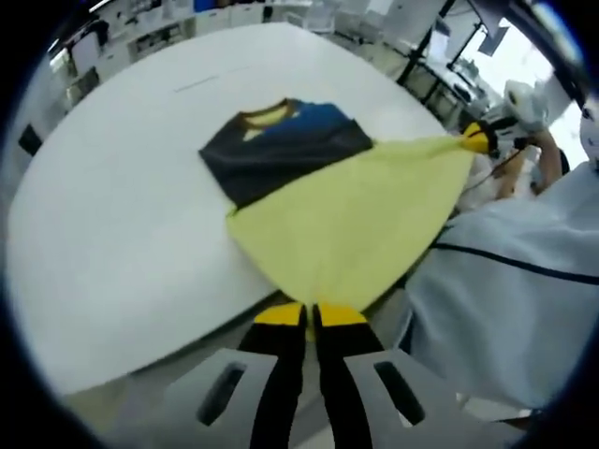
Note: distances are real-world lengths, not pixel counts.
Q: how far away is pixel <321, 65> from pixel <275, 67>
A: 6.8 in
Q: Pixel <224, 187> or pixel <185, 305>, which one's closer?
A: pixel <185, 305>
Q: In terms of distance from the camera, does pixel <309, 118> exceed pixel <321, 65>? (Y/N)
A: N
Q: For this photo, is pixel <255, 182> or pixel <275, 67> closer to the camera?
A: pixel <255, 182>
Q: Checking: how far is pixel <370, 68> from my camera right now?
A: 24.2 in
